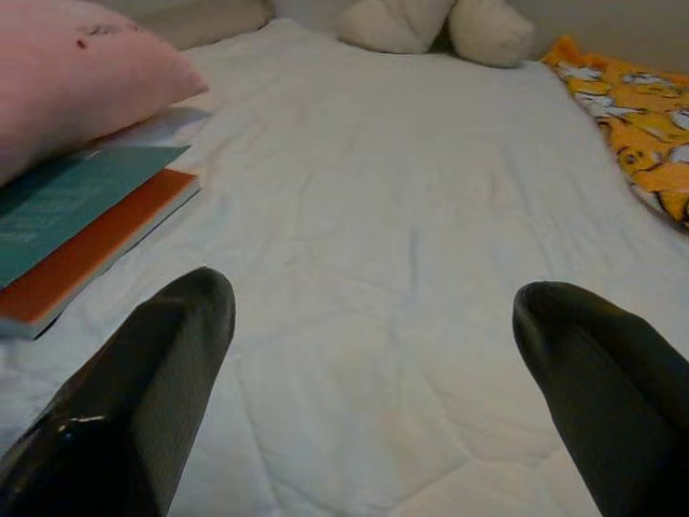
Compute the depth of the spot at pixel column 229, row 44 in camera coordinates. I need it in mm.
Around 948 millimetres.
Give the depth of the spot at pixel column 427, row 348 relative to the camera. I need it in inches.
That's 11.6 inches.
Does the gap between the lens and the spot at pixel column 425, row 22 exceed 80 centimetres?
yep
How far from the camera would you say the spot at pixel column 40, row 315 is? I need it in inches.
It's 11.1 inches away.
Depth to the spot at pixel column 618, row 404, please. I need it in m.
Approximately 0.067 metres.
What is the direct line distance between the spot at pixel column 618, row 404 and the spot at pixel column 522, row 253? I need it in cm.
Somewhere around 34.8 centimetres.
